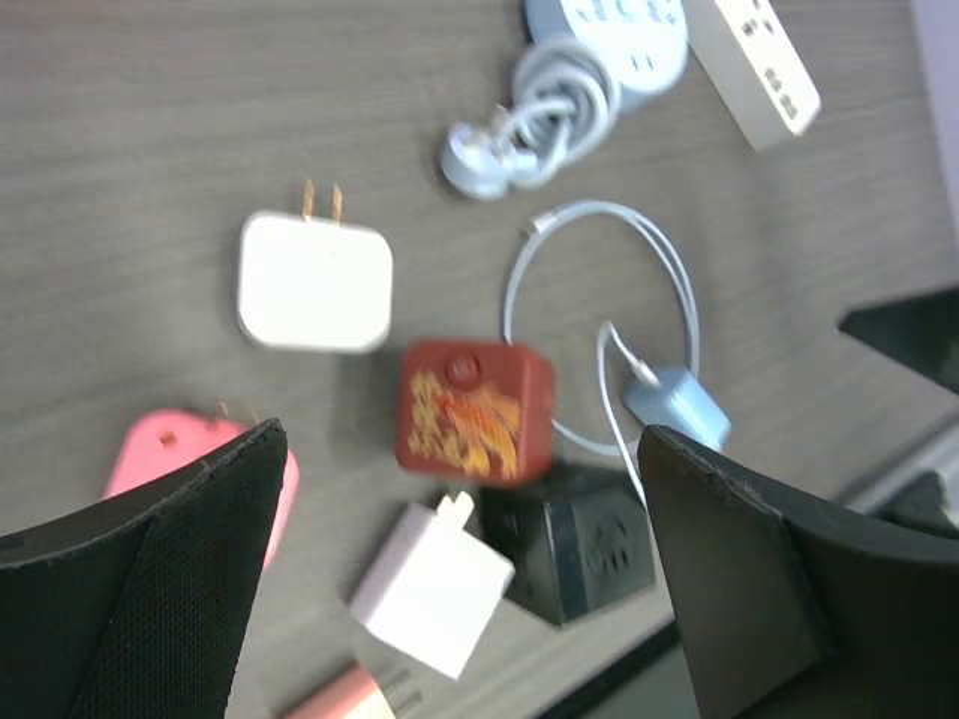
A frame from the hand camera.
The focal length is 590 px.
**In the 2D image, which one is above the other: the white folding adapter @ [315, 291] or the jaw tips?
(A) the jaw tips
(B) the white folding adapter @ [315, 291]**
B

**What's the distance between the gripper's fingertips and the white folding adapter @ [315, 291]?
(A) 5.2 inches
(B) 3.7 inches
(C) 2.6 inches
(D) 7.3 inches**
A

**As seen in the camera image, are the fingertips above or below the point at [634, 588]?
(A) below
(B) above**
B

